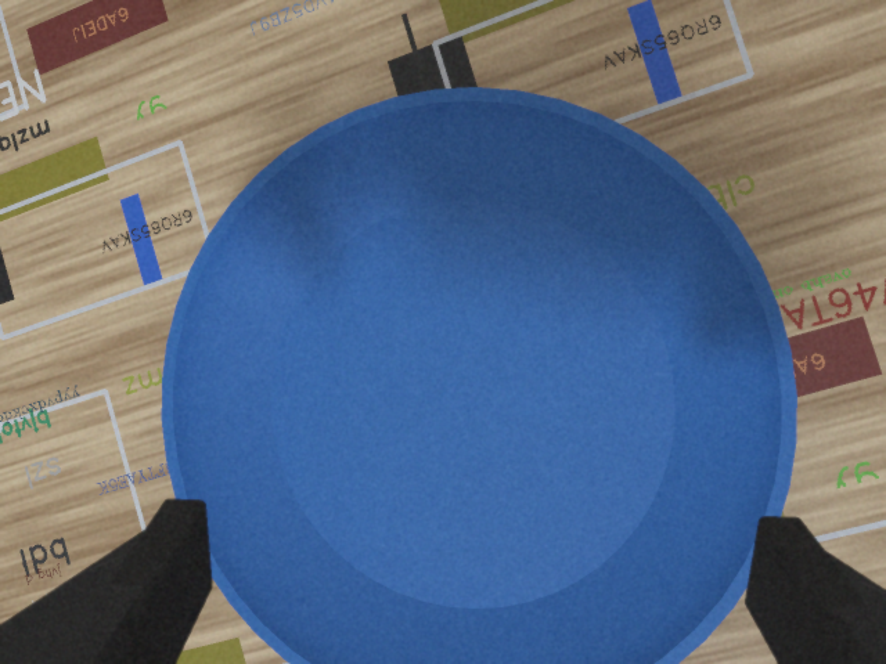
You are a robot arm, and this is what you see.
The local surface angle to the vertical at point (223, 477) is 60 degrees.
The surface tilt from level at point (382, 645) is 29 degrees.
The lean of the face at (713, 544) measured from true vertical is 58 degrees.
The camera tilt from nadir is 11 degrees.
